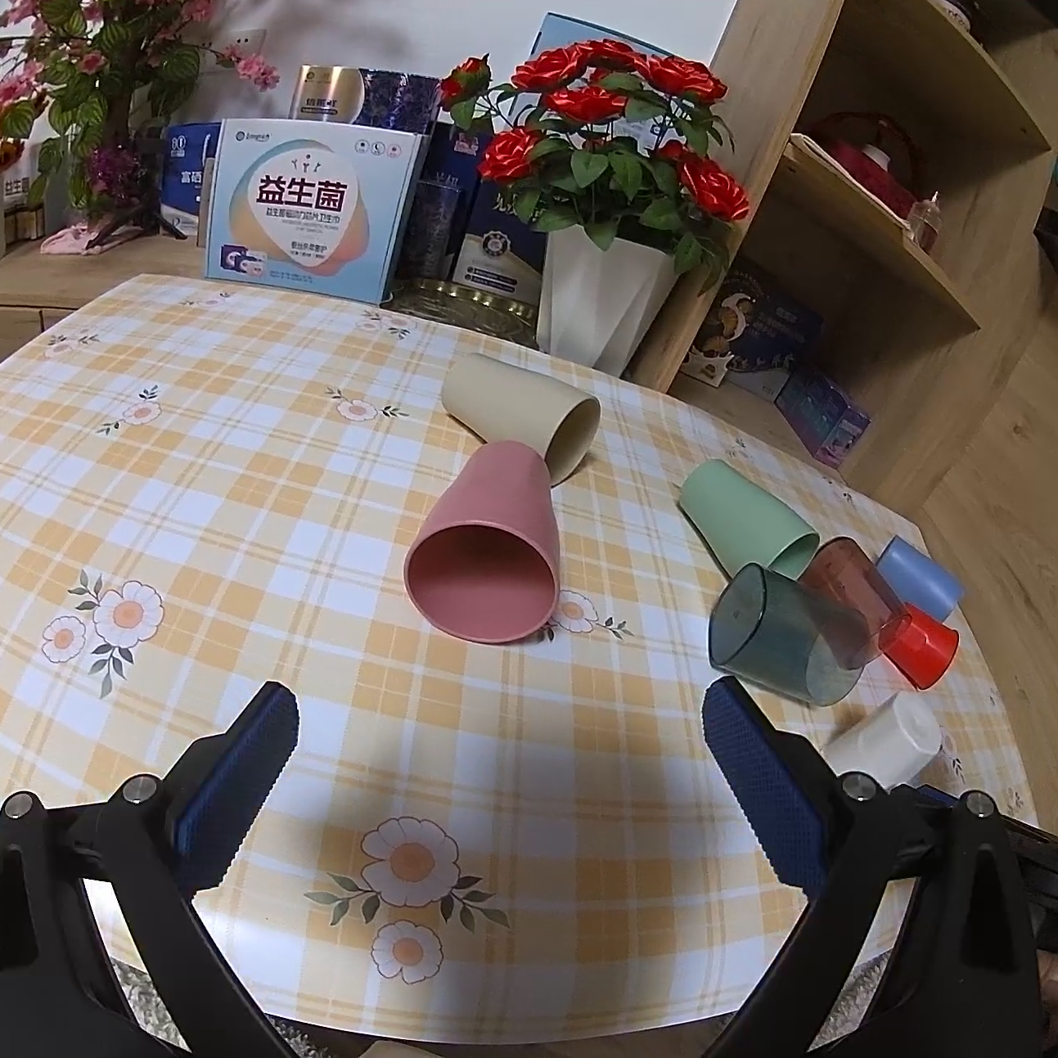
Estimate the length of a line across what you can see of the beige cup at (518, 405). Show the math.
Actual size ≈ 12.0 cm
Edges: (454, 362), (586, 450)
Size in the image = √((586 - 454)² + (450 - 362)²) = 159 px
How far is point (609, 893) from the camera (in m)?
0.172
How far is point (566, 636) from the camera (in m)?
0.270
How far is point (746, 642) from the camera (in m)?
0.250
